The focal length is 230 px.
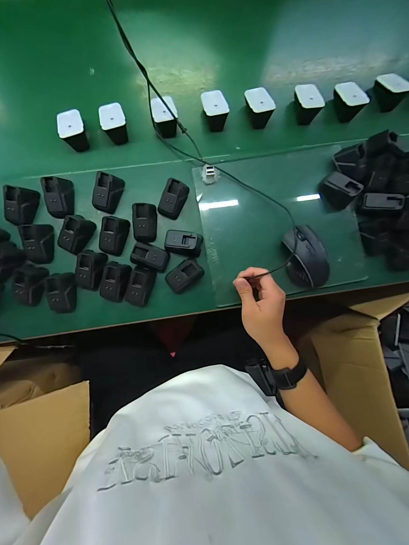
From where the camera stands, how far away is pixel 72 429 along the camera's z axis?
441mm

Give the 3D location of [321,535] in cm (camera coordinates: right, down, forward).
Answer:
(9.5, 21.4, 18.9)

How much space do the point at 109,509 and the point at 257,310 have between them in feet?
0.918

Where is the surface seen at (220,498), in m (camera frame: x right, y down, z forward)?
(0.015, 0.211, 0.217)

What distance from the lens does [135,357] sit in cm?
60.4

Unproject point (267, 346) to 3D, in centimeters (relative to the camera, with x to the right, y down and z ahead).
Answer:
(10.5, 12.3, 38.6)

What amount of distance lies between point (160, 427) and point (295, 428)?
191 mm

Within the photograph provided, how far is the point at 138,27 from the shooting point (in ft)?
1.862

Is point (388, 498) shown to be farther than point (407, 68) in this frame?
No

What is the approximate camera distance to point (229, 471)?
0.247m

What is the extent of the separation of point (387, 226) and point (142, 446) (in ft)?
1.810

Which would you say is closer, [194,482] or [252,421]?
[194,482]

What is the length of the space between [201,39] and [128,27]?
177mm

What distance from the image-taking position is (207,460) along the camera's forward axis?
10.54 inches

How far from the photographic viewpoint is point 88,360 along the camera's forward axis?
0.586 metres

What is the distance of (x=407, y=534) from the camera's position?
0.667 ft

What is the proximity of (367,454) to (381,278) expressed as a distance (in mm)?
324

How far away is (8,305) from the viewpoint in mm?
429

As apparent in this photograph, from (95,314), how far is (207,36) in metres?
0.720

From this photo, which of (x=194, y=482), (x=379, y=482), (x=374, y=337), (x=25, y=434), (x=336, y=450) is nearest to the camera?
(x=194, y=482)

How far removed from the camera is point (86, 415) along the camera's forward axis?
46.3 centimetres

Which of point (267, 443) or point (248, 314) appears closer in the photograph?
point (267, 443)

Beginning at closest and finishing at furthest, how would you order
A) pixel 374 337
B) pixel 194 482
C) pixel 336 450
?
1. pixel 194 482
2. pixel 336 450
3. pixel 374 337
